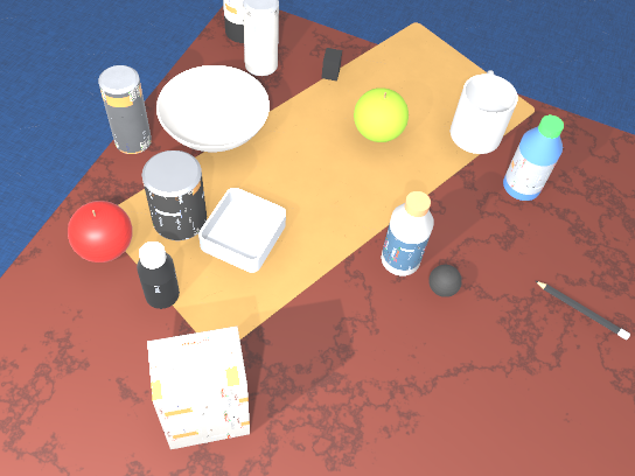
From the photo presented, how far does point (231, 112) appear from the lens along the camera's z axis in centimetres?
110.0

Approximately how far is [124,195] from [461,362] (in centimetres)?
51.3

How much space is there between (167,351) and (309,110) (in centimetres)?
52.3

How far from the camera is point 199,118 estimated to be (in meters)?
1.090

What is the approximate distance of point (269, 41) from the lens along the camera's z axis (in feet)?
3.574

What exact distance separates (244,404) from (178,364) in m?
0.088

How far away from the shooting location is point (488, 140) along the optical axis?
1065mm

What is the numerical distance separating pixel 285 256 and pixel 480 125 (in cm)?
34.4

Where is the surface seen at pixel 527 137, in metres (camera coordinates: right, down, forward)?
(0.287, -0.138, 0.979)

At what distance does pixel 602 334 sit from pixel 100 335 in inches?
25.30

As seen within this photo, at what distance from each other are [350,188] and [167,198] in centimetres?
28.0

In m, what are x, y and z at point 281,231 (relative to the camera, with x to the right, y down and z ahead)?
(-0.049, -0.009, 0.992)

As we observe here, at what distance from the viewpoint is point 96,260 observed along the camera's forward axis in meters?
0.918

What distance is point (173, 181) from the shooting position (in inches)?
35.19

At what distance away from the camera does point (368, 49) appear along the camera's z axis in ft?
3.938

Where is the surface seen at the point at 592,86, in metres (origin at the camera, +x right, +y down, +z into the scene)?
(0.914, -0.503, 2.370)

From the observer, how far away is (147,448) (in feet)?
2.720

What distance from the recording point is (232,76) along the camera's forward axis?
1.093 metres
